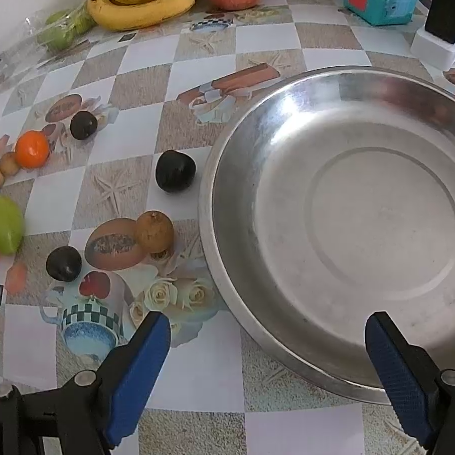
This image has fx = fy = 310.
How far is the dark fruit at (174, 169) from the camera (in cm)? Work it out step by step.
Real span ≈ 2.9 cm
Edges: (167, 192), (181, 152)
Span in pixels = √((181 − 167)² + (192 − 152)²) = 42 px
Depth = focal length × real span ÷ span in pixels = 310 × 2.9 ÷ 42 = 21.4 cm
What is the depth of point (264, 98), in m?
0.202
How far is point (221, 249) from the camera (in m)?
0.162
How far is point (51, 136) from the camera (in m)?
0.255
